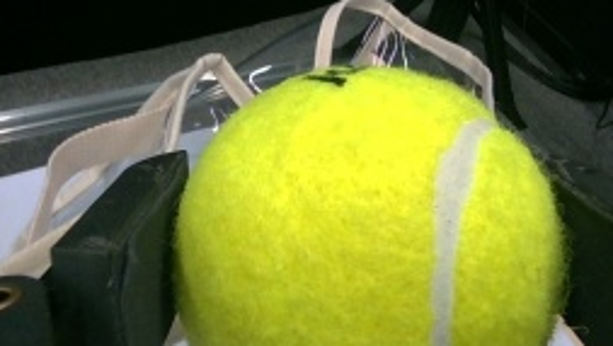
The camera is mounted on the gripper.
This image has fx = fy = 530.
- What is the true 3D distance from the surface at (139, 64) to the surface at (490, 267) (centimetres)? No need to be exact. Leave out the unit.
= 136
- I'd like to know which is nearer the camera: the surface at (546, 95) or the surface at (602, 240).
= surface at (602, 240)
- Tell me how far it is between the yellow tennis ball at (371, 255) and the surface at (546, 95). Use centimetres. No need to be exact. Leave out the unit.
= 162
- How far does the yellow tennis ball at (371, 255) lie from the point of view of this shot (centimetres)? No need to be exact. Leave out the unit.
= 7
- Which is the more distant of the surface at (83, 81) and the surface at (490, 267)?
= surface at (83, 81)
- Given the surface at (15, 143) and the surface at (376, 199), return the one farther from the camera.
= surface at (15, 143)
